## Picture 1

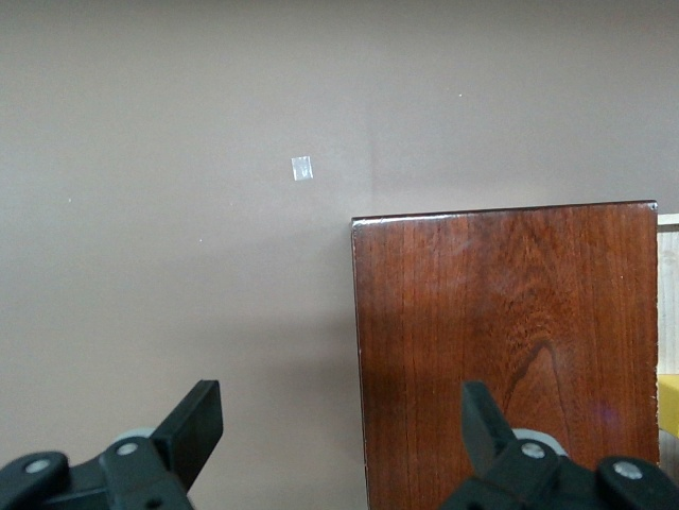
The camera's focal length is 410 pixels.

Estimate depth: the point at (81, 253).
56cm

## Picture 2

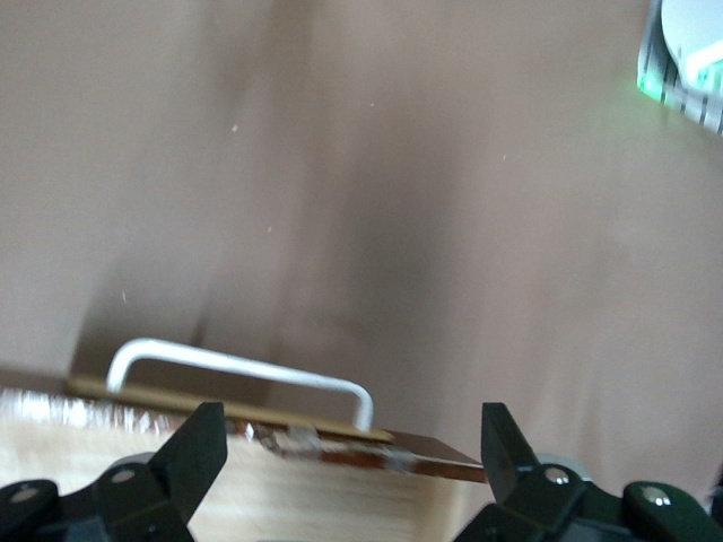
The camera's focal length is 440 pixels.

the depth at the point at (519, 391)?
52cm

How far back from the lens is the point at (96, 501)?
11cm

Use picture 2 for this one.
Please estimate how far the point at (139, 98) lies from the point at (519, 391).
51cm

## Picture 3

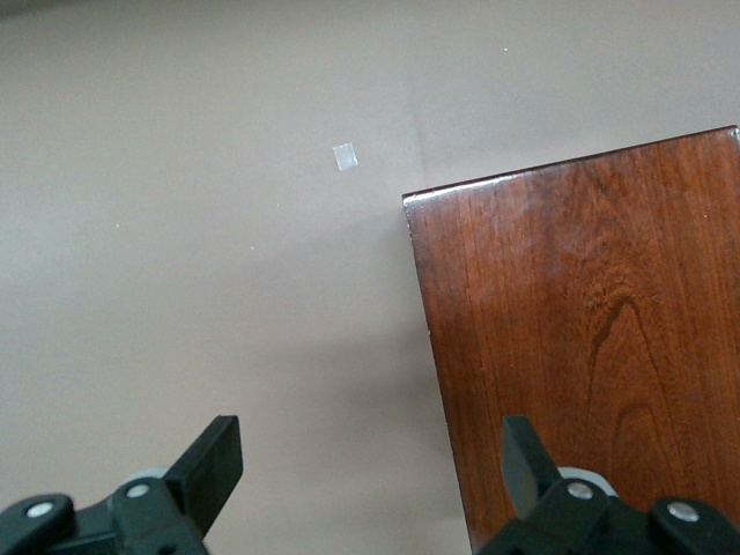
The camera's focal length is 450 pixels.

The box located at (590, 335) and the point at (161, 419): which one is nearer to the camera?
the box located at (590, 335)

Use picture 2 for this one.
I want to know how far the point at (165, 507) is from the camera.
9cm

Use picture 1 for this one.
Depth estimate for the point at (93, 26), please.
54cm

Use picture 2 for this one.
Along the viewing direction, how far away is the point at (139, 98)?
41cm

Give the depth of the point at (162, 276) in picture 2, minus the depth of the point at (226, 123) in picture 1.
-14cm

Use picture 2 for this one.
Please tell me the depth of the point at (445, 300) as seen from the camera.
49cm

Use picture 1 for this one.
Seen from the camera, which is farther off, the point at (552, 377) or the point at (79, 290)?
the point at (79, 290)

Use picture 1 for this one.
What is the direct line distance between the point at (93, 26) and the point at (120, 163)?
18cm

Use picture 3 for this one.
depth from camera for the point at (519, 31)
53cm

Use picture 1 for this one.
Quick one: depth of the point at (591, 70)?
54cm

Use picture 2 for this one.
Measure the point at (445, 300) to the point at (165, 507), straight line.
42cm

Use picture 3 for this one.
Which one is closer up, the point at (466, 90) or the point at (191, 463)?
the point at (191, 463)

